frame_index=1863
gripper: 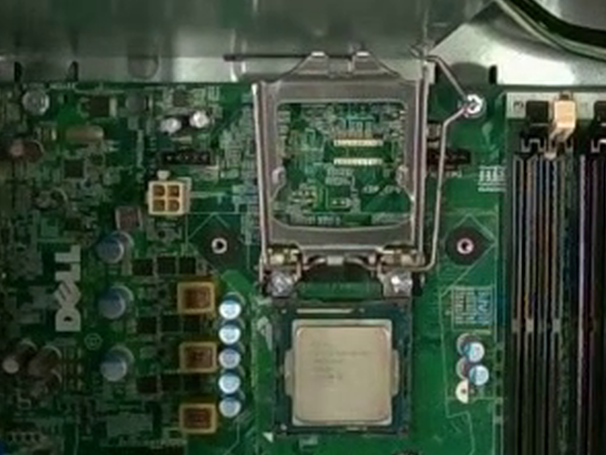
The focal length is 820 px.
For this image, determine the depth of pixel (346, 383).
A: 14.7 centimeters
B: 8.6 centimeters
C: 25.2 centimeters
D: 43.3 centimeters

C: 25.2 centimeters

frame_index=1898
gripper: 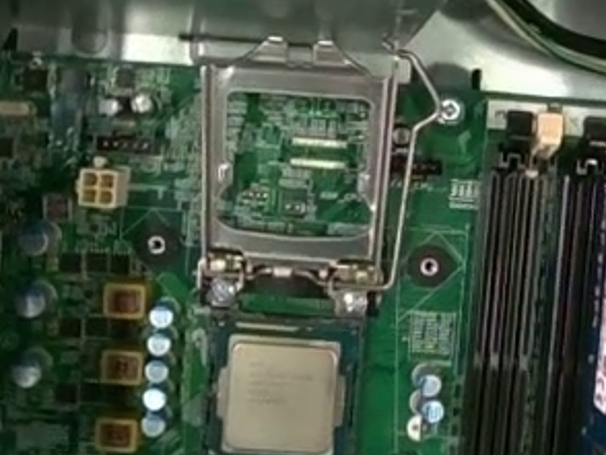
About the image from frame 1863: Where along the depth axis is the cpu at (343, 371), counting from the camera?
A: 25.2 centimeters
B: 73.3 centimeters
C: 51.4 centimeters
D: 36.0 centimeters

A: 25.2 centimeters

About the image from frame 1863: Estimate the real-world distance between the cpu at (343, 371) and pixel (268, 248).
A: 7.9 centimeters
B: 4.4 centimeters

B: 4.4 centimeters

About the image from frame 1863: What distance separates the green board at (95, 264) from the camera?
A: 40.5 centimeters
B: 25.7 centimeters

B: 25.7 centimeters

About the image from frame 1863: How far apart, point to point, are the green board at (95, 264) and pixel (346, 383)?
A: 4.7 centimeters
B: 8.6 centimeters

B: 8.6 centimeters

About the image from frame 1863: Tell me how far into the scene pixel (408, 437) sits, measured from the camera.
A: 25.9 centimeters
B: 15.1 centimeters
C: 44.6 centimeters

A: 25.9 centimeters

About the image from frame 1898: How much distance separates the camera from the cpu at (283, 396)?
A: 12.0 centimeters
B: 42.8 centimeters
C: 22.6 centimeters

C: 22.6 centimeters

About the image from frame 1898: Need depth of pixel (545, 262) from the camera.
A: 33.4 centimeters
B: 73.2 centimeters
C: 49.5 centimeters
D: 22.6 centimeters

D: 22.6 centimeters

